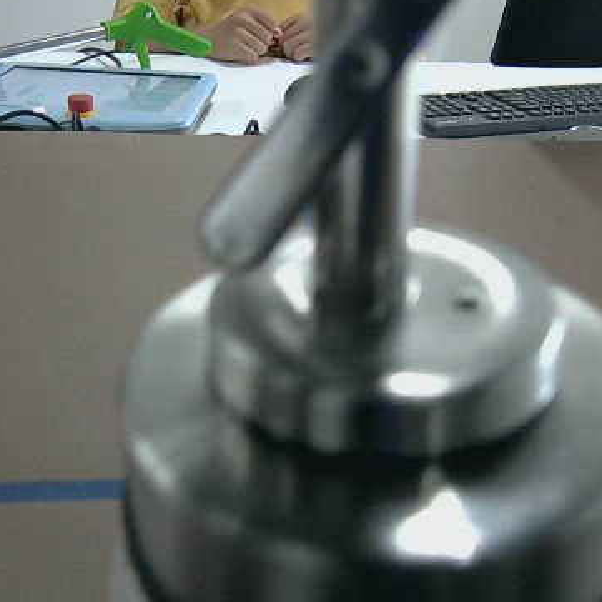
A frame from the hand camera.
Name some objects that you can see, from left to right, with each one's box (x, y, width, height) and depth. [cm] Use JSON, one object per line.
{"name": "red button", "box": [68, 93, 27, 22], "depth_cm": 86.6}
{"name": "green plastic trigger handle", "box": [101, 2, 112, 68], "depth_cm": 104.1}

